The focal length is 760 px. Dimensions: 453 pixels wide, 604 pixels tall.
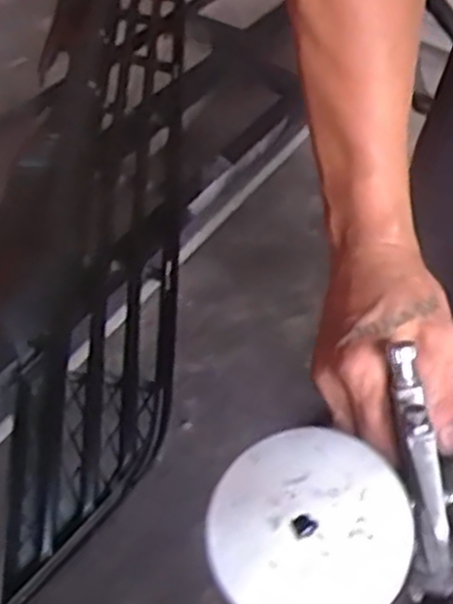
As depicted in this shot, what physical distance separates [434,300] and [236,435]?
64.5 centimetres

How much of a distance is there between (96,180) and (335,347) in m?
0.439

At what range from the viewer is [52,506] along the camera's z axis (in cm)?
58.6

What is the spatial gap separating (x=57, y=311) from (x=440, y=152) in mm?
346

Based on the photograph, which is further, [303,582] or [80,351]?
[80,351]

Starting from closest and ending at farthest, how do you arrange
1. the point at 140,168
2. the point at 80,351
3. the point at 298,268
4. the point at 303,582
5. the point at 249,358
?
1. the point at 303,582
2. the point at 80,351
3. the point at 140,168
4. the point at 249,358
5. the point at 298,268

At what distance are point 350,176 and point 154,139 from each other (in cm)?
46.7

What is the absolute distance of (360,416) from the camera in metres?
0.400

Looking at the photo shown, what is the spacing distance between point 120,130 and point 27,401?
1.152 ft

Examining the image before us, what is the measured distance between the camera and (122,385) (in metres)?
0.644

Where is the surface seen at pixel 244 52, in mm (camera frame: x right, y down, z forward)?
(26, -336, 1056)

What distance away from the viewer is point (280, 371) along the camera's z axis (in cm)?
110.5

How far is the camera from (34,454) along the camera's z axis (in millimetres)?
605

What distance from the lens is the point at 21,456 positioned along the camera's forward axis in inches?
23.68

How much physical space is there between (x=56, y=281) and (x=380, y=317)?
0.371 metres

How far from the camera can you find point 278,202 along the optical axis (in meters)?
1.267

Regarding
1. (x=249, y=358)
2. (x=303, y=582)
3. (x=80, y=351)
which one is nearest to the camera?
(x=303, y=582)

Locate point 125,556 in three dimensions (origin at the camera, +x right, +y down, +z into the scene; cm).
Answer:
(-12.1, 30.5, 90.3)

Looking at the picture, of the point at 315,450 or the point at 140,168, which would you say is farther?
the point at 140,168

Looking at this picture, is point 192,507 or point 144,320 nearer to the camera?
point 144,320

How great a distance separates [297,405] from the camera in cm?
106.7

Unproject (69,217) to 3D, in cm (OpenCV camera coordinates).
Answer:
(-14.7, -7.9, 73.9)

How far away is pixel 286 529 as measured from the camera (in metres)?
0.283
